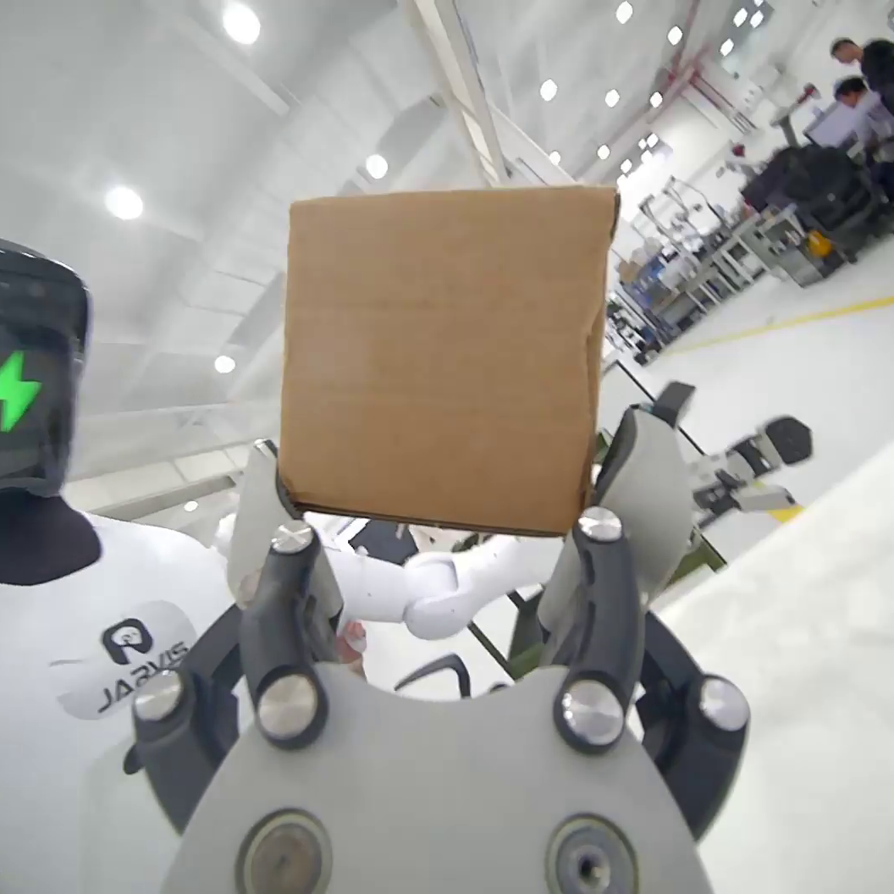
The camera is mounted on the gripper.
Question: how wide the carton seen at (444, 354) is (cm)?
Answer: 7.5 centimetres

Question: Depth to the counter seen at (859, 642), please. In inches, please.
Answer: The counter seen at (859, 642) sits about 13.6 inches away.

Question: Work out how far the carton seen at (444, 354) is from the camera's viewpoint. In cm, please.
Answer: The camera is 9.3 centimetres from the carton seen at (444, 354).

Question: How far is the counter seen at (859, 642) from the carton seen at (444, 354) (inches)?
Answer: They're about 20.5 inches apart.

